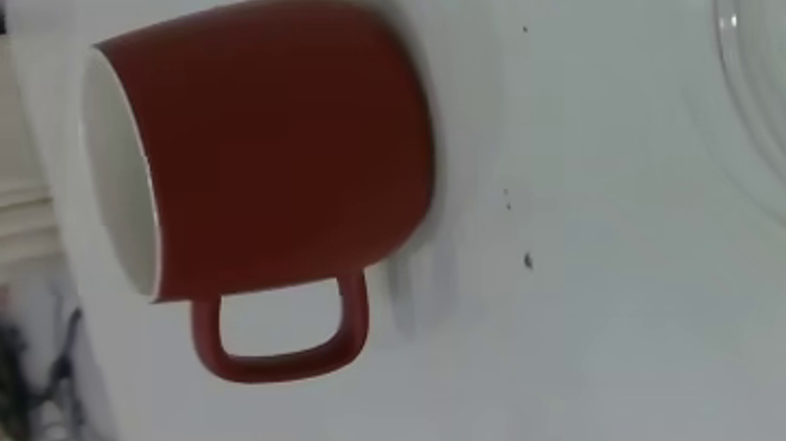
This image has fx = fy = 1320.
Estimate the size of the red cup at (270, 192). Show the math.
Real size ≈ 12.4 cm
Endpoints: (231, 7), (310, 377)
Apparent size = √((310 − 231)² + (377 − 7)²) = 378 px
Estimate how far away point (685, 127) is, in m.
0.301
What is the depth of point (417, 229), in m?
0.434
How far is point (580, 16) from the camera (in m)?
0.328
